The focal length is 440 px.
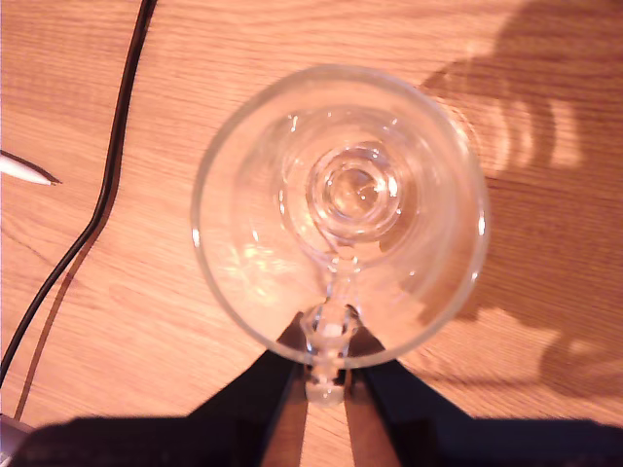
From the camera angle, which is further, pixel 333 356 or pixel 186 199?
pixel 186 199

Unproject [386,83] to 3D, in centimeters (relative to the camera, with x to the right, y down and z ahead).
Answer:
(3.1, -6.6, 19.6)

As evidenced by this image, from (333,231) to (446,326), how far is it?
0.068 m

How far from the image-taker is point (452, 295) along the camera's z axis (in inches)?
8.00

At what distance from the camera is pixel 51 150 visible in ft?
0.769

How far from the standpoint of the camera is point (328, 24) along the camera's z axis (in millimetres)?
198

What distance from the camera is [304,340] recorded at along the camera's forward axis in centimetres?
11.1

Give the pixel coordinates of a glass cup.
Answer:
(341, 208)

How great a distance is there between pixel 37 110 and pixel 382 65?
0.179 metres

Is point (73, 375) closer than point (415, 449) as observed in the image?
No

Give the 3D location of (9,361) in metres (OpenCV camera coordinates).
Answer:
(-0.171, 0.071, 0.247)

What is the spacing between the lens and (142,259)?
0.764 feet

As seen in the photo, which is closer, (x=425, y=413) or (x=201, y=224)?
(x=425, y=413)

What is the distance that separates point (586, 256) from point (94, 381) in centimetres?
25.7

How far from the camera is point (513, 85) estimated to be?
18.6 centimetres

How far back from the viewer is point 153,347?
0.784 ft

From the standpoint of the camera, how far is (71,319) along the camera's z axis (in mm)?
247

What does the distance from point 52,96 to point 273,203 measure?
12.9cm
